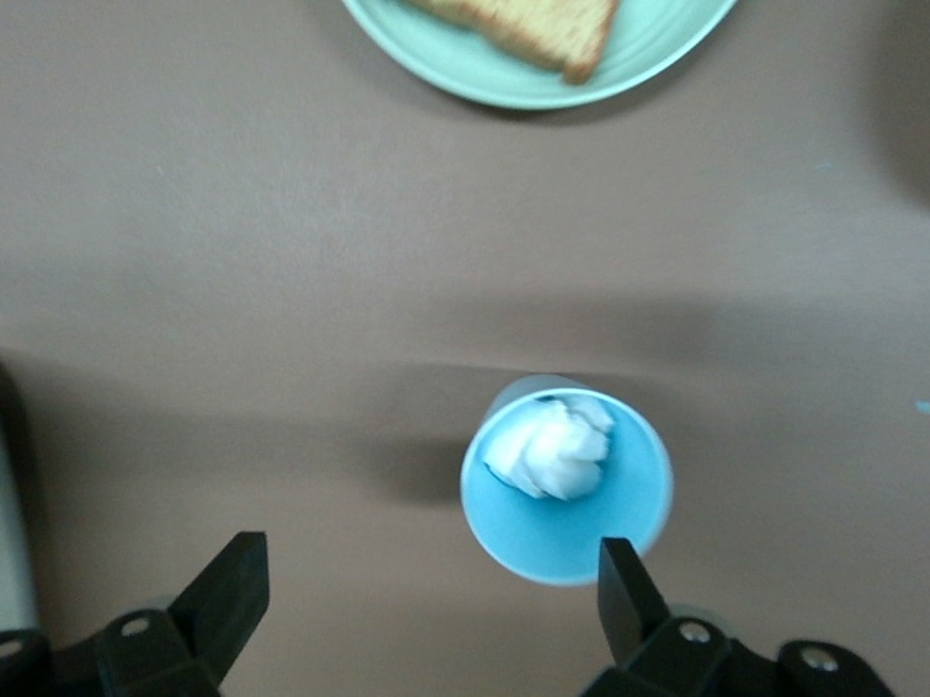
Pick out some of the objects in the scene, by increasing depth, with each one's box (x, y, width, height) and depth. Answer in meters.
light blue cup: [461, 375, 212, 212], 0.244 m
mint green plate: [343, 0, 394, 109], 0.253 m
white crumpled tissue: [484, 395, 131, 106], 0.254 m

